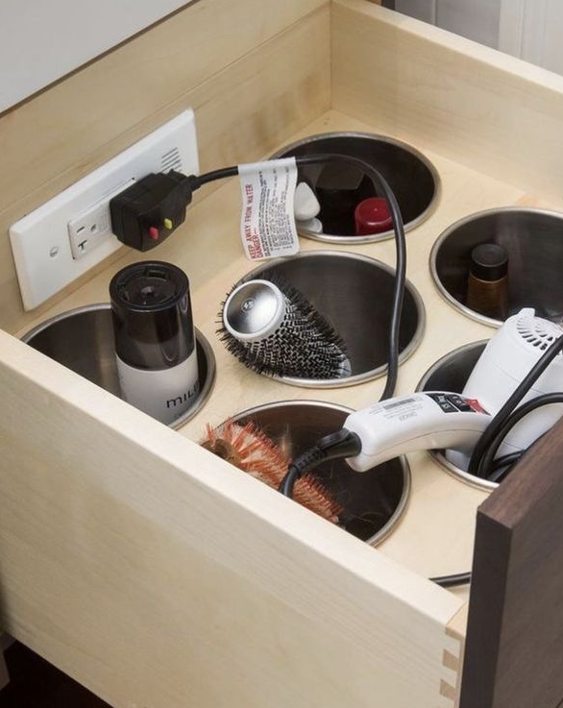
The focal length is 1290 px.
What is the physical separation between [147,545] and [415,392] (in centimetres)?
24

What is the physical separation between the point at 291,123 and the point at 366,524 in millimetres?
391

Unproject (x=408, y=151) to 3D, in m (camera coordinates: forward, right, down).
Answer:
(1.14, 0.11, -0.18)

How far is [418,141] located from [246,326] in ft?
0.99

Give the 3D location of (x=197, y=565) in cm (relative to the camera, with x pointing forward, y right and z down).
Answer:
(77, -5, 13)

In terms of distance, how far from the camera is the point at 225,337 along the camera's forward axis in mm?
968

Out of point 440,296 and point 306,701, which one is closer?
point 306,701

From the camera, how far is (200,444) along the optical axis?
2.97ft

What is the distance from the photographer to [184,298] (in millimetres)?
900

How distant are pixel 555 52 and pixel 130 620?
719mm

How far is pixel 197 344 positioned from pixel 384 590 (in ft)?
1.22

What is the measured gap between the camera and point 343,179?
3.79 ft

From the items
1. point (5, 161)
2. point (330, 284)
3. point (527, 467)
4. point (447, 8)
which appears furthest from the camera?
point (447, 8)

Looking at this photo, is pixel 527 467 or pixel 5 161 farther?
pixel 5 161

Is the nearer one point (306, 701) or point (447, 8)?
point (306, 701)

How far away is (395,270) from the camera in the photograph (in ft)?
3.36

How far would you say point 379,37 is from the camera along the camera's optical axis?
1.12 m

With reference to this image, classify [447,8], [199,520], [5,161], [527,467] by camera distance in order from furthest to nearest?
[447,8] → [5,161] → [199,520] → [527,467]

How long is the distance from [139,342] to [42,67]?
0.20 m

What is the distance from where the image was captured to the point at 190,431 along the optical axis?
927 millimetres

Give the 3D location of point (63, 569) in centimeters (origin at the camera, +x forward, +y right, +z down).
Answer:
(90, -15, 15)

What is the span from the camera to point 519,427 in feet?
2.96

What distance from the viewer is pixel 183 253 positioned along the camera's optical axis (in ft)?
3.44
